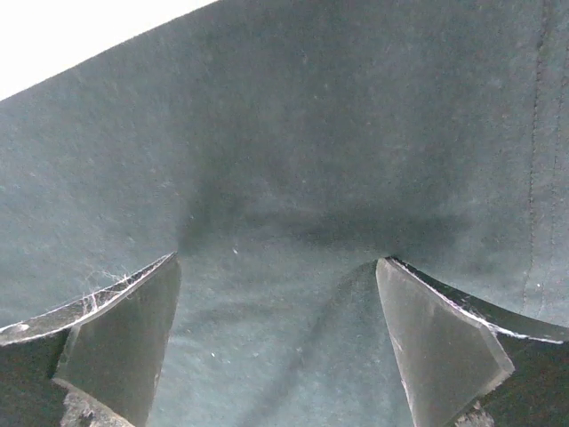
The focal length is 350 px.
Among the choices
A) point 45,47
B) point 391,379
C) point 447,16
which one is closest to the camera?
point 447,16

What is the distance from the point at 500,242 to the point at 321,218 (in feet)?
0.24

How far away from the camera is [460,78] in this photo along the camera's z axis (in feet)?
0.35

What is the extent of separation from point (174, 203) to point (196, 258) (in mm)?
28

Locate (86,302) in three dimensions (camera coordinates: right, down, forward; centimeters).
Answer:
(-5.3, 2.4, 9.4)

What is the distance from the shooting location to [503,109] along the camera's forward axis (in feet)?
0.36

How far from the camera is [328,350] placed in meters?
0.18

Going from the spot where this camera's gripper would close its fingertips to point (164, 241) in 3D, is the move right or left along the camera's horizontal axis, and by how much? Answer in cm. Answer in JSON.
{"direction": "left", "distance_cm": 5.2}

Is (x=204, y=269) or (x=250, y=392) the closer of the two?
(x=204, y=269)

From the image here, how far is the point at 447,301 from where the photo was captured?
9.2 cm

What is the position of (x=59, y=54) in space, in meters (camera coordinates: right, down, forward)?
(-0.080, -0.057, 0.122)

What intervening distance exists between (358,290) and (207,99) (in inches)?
4.06

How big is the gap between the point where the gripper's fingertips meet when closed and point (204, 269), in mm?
36

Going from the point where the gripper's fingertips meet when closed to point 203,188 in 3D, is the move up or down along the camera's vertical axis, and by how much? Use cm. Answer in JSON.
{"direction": "up", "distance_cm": 3.1}

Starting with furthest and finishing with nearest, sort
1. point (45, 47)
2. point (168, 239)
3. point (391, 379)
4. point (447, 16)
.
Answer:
point (391, 379)
point (168, 239)
point (45, 47)
point (447, 16)

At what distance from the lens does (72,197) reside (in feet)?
0.51

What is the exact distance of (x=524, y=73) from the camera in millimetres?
104

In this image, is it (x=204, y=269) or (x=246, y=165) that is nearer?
(x=246, y=165)

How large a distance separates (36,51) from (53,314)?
9.6 cm

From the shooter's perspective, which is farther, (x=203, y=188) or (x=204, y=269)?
(x=204, y=269)

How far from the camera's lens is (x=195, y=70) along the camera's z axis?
11.8cm

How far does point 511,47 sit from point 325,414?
0.21 metres

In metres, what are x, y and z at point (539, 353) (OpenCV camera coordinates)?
(0.042, 0.023, 0.056)

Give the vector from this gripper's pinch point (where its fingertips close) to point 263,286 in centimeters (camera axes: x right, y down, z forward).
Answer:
(-0.7, 1.3, 1.2)

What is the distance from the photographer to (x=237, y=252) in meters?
0.15

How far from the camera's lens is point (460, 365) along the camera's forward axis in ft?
0.26
